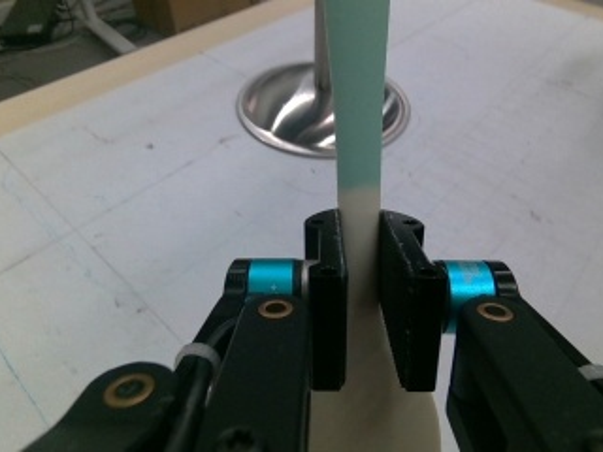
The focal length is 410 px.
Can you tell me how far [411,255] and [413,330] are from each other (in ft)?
0.049

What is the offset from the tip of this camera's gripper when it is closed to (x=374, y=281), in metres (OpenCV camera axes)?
(0.003, 0.006, -0.013)

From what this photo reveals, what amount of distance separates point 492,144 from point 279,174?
0.175 meters

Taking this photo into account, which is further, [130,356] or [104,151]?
[104,151]

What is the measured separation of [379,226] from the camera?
9.9cm

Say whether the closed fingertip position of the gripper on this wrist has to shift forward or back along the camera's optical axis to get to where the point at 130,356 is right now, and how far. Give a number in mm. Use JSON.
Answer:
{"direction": "forward", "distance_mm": 95}

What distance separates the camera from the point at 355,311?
0.098m

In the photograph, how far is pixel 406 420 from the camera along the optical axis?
9.7cm

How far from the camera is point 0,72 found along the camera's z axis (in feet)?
5.351

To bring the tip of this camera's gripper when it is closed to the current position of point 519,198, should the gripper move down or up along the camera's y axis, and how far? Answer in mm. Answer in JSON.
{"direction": "up", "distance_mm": 27}

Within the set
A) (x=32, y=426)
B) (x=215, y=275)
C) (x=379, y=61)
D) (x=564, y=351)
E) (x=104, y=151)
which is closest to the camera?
(x=564, y=351)

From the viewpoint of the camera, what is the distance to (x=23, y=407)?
7.55 inches

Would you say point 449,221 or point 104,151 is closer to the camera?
point 449,221

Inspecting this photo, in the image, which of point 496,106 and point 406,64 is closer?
point 496,106

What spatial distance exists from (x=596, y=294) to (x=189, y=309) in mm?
235

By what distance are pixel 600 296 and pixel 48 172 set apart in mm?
370

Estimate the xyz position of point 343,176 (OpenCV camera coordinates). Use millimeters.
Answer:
(10, -12, 94)

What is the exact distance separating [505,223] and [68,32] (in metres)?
2.152

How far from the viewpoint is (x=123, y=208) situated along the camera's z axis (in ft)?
0.902

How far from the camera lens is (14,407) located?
19.2cm

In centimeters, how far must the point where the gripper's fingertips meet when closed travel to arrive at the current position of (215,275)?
14.4

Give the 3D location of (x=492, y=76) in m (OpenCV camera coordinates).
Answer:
(0.191, -0.149, 0.397)

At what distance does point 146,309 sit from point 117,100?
218mm

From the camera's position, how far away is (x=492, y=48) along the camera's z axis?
438 millimetres

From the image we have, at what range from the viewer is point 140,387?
56mm

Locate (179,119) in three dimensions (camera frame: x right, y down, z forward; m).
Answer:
(-0.100, -0.088, 0.342)

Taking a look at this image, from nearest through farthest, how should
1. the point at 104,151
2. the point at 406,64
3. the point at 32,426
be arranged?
the point at 32,426
the point at 104,151
the point at 406,64
